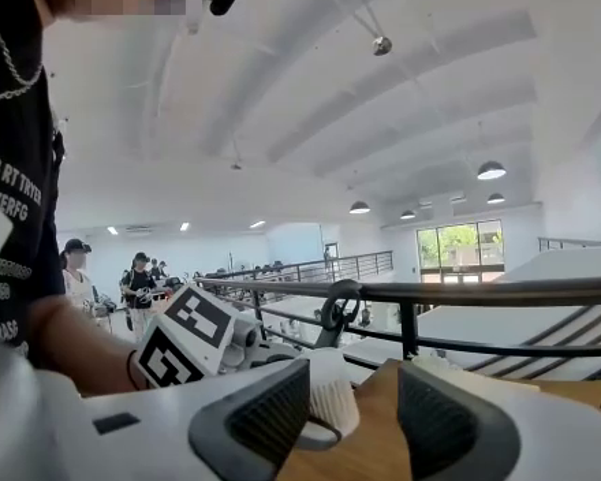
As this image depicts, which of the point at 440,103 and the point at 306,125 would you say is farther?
the point at 306,125

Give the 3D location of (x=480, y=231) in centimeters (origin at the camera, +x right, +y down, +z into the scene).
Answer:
(513.5, -35.5, 454.7)

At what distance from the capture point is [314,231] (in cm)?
577.7

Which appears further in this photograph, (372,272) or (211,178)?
(372,272)

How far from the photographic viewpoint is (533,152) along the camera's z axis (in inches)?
107.65

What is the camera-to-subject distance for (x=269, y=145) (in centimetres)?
435.9

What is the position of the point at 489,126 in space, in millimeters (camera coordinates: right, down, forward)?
(3532, -2400, 2715)

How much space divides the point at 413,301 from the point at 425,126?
4.14m

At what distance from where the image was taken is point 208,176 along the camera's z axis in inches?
189.52

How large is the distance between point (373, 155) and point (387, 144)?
476 millimetres

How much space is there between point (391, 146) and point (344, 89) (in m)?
1.75

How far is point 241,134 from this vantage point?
3910 millimetres

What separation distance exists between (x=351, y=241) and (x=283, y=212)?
1980 mm

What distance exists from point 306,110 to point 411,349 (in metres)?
3.77

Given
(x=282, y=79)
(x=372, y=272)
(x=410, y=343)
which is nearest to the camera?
(x=410, y=343)

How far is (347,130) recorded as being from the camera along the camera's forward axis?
148.47 inches

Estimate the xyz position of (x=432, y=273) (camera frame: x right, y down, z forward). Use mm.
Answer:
(3834, 970, 5181)

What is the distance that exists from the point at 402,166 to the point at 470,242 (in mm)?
3062

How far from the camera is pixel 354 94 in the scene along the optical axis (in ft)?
9.44

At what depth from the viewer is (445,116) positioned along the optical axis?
9.593ft

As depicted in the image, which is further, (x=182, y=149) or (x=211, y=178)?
(x=211, y=178)

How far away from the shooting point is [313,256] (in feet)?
18.75

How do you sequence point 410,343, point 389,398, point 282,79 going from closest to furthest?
1. point 389,398
2. point 410,343
3. point 282,79
